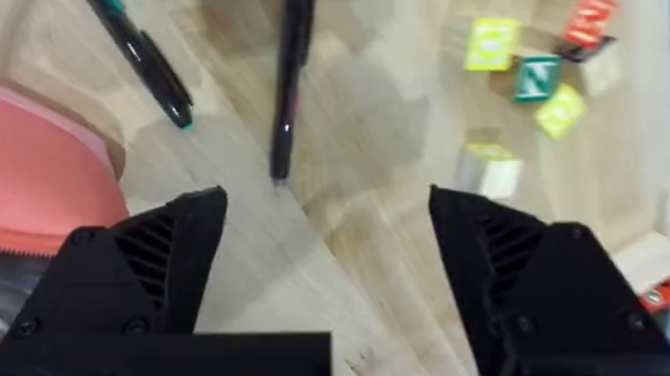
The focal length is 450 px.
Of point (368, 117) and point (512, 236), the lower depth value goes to point (512, 236).
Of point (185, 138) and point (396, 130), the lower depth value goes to point (185, 138).
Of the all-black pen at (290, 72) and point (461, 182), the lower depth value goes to the all-black pen at (290, 72).
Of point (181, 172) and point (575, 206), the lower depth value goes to point (181, 172).
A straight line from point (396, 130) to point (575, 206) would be 21 cm long.
